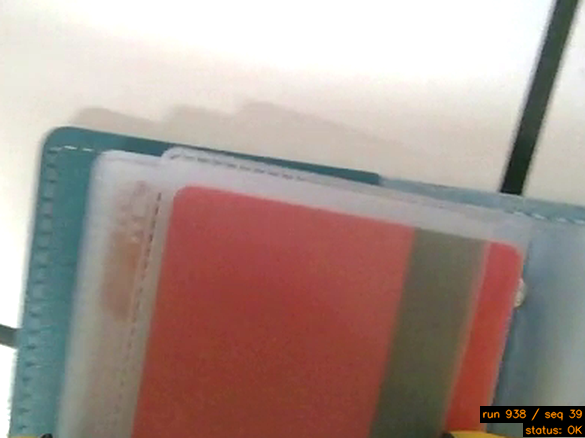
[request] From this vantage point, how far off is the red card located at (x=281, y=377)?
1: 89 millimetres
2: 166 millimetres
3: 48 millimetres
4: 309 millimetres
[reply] 1
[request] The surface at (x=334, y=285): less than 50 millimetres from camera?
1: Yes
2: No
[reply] 2
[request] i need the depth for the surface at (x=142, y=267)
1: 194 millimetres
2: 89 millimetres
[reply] 2
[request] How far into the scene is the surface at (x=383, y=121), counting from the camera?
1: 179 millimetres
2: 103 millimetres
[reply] 2
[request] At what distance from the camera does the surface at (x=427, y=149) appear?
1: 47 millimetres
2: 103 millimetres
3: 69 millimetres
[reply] 2
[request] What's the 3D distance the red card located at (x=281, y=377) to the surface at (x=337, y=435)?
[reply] 13 millimetres
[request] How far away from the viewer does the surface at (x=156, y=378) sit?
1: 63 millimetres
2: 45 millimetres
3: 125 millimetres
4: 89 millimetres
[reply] 4
